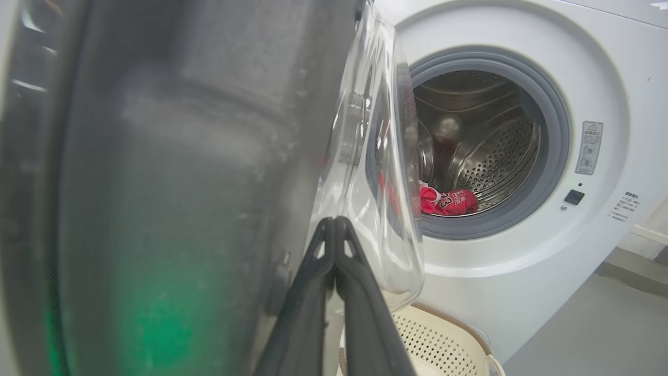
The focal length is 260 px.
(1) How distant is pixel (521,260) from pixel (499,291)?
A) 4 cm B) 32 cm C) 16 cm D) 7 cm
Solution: D
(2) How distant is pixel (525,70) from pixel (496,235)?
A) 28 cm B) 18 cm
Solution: A
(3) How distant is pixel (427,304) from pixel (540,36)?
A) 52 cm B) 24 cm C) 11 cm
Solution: A
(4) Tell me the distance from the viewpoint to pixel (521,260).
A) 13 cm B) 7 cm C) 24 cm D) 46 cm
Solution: D
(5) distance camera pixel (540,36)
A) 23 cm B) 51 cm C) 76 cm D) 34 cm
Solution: D
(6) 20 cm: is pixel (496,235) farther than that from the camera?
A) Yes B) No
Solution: A
